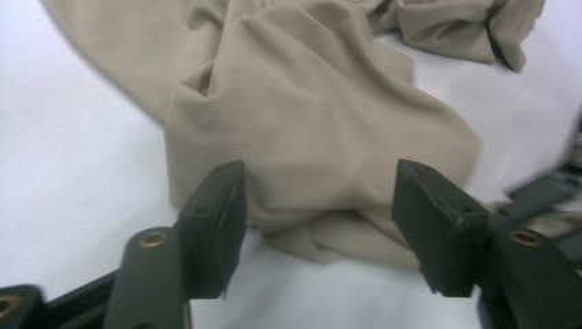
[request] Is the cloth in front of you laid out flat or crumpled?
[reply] It is crumpled, with loose folds and bunched-up parts.
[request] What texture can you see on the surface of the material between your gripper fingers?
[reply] It has a fine ribbed texture of thin, closely spaced lines.
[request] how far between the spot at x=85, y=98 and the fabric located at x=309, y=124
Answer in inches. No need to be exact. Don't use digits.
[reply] Five inches.
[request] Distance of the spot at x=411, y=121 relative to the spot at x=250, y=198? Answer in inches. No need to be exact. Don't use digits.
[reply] Four inches.
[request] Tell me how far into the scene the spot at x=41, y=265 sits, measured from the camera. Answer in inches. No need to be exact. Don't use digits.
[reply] Five inches.
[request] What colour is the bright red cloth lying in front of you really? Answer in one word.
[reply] Beige
